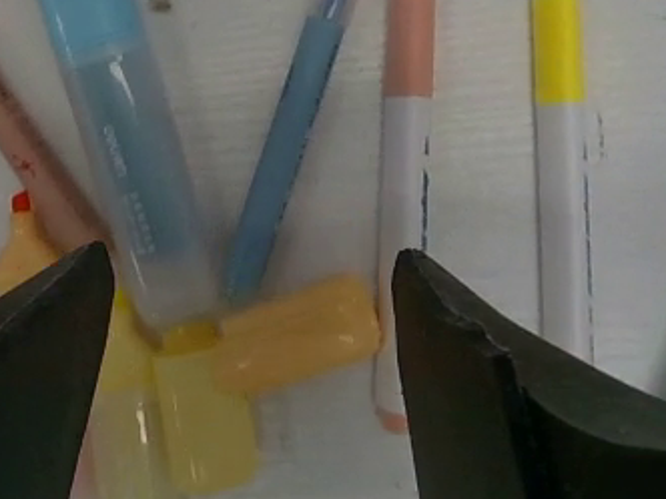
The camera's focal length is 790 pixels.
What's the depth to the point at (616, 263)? 0.224 metres
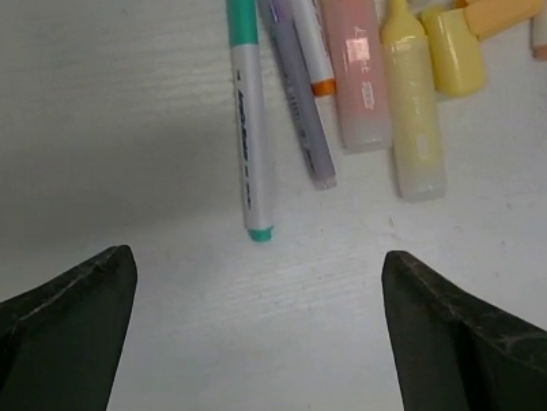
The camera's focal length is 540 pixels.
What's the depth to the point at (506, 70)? 0.270 metres
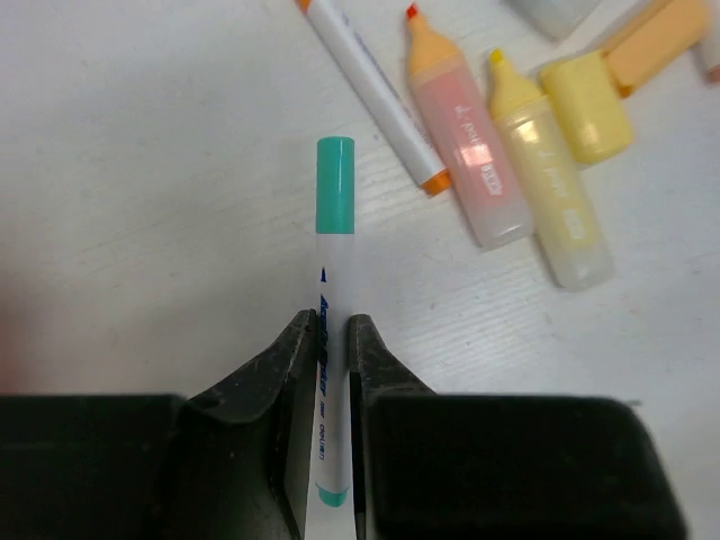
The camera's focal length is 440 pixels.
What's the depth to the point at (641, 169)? 0.185 metres
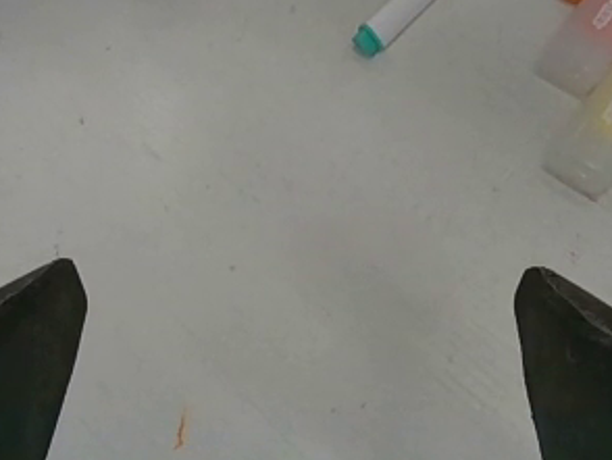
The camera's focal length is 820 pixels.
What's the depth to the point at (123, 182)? 0.330 metres
